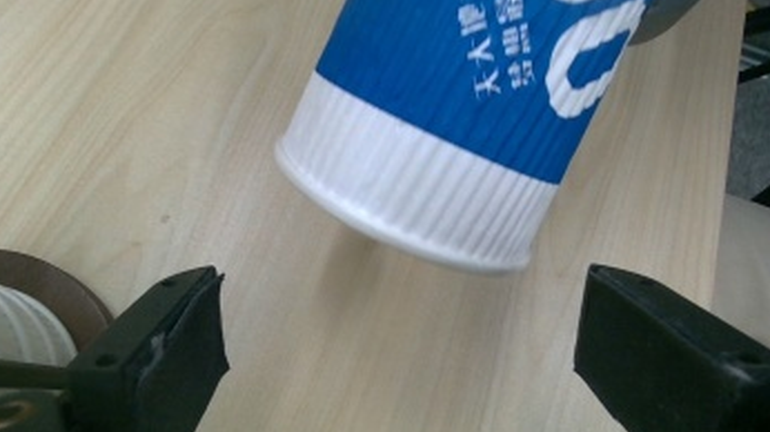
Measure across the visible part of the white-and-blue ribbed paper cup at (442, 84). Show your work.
Physical size ≈ 5.9 cm
Edge pixels: (332, 33), (574, 146)
Size in pixels = √((574 − 332)² + (146 − 33)²) = 267 px
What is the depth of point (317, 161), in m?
0.11
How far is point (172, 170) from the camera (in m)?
0.20
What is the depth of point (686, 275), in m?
0.21
